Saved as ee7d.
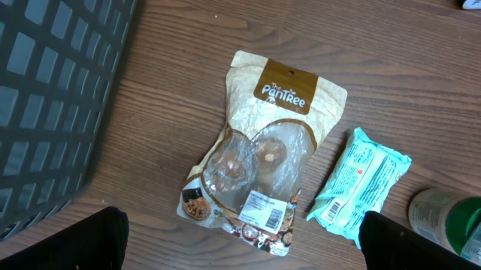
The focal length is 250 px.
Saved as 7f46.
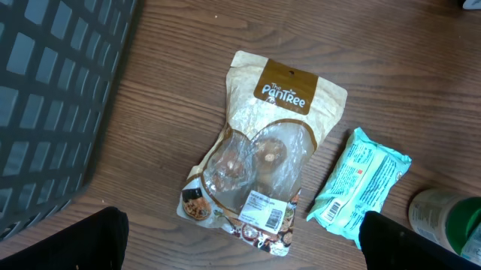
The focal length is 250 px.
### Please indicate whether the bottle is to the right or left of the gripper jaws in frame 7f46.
Right.

